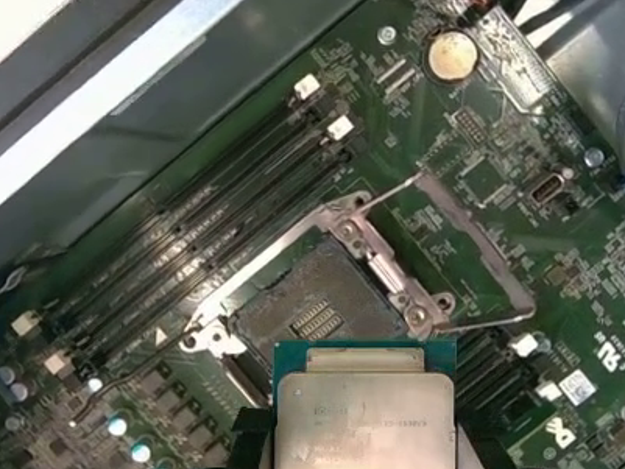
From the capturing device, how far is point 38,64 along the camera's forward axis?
0.108 metres

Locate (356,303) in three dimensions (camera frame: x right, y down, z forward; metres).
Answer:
(0.019, 0.029, 0.263)

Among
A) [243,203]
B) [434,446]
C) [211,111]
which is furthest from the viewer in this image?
[243,203]

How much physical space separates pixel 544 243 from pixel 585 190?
0.093 ft

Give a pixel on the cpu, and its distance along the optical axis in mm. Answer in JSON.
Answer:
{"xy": [362, 447], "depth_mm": 146}

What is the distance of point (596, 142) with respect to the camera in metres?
0.255

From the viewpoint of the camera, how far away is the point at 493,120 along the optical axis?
0.838ft

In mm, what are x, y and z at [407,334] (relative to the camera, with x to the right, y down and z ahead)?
(41, 42, 265)

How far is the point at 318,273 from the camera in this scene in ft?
0.859

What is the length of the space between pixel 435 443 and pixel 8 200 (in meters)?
0.106

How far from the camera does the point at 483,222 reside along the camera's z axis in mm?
261

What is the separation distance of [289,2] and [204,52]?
0.103 feet

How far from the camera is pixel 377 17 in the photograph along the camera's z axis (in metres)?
0.251

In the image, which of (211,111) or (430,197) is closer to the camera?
(211,111)

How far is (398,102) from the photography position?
0.837ft

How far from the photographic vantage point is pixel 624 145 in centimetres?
26.9

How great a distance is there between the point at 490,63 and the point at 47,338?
0.706 ft

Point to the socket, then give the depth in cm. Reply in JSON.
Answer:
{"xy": [307, 307], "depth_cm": 26.4}

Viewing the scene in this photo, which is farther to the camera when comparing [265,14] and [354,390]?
[265,14]
